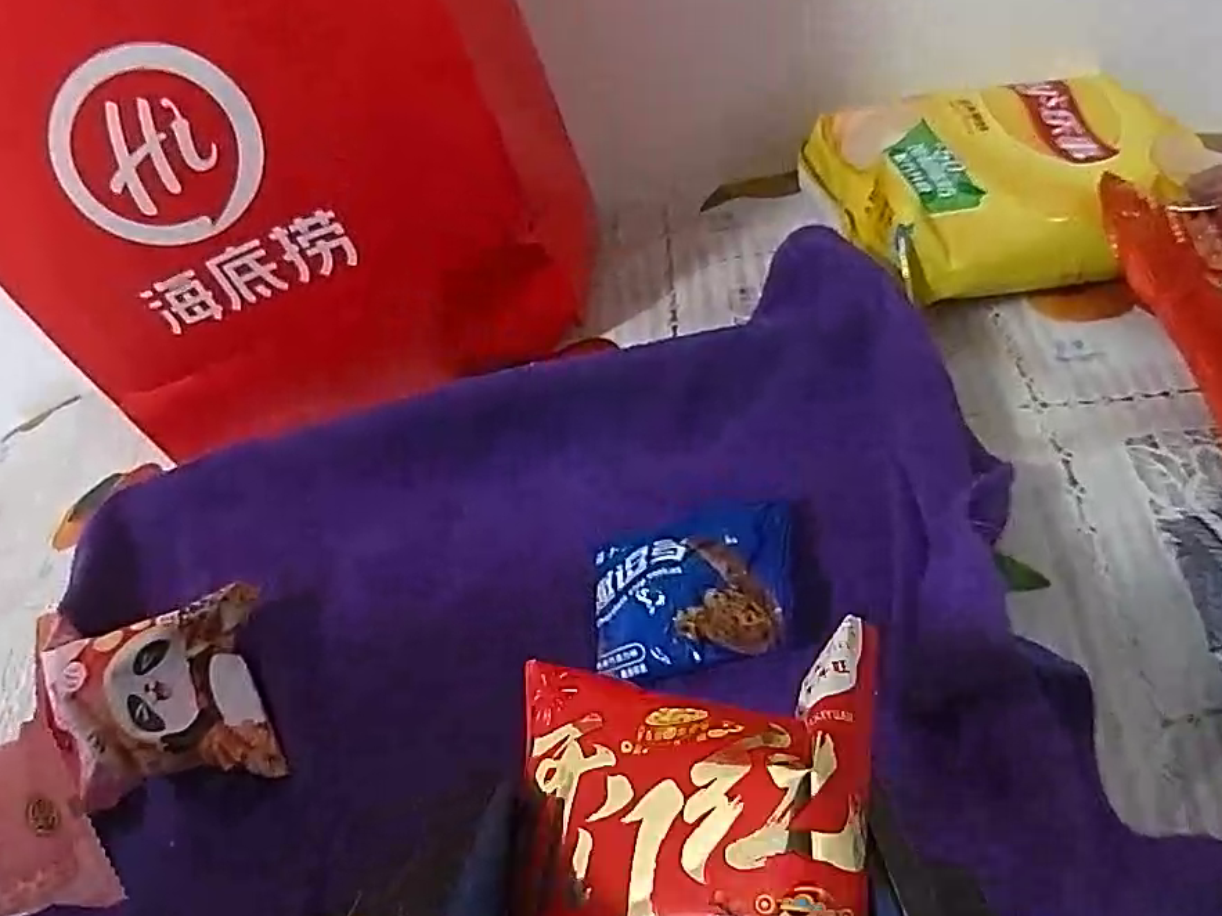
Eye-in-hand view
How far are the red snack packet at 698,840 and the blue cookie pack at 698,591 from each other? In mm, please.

145

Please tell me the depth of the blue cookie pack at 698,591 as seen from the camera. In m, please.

0.233

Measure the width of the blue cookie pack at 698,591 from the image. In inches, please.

2.2

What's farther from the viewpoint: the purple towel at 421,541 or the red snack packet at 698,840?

purple towel

